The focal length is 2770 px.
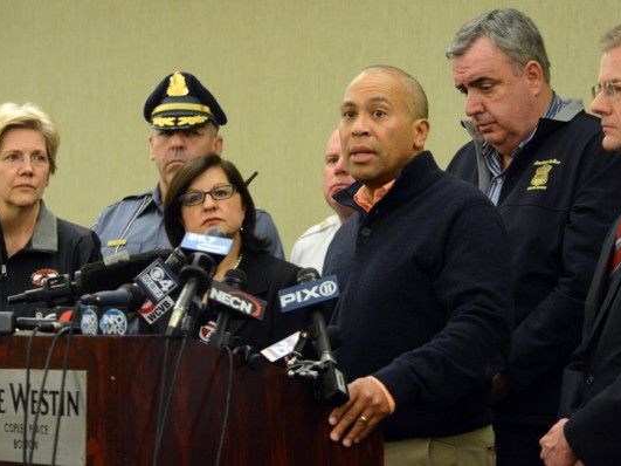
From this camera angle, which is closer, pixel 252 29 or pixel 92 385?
pixel 92 385

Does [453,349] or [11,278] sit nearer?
[453,349]

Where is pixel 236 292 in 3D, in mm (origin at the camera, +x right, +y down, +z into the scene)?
(-134, 107, 5040)

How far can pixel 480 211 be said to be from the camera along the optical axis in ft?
20.5

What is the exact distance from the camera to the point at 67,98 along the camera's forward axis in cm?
1298

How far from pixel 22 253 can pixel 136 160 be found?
16.1 ft

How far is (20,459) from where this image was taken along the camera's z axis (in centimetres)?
517

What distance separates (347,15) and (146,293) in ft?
20.8

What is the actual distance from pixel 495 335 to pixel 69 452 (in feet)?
4.26

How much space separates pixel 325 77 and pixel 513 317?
5.20 metres

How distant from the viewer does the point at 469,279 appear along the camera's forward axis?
19.8 ft

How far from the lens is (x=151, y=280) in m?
5.11

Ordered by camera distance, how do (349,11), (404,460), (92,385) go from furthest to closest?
(349,11), (404,460), (92,385)

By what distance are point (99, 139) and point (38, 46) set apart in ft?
2.00

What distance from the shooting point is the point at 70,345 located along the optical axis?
16.6ft

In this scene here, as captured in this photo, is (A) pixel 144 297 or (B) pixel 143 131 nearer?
(A) pixel 144 297

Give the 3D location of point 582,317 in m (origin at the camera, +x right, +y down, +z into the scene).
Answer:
(0.68, 0.21, 6.86)

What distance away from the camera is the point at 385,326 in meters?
6.20

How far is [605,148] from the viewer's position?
20.5ft

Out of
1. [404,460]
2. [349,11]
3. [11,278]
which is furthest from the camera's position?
[349,11]

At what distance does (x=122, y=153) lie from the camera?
41.9 ft

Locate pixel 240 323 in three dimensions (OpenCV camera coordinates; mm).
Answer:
(-169, 218, 6663)

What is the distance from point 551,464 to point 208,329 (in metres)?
0.87
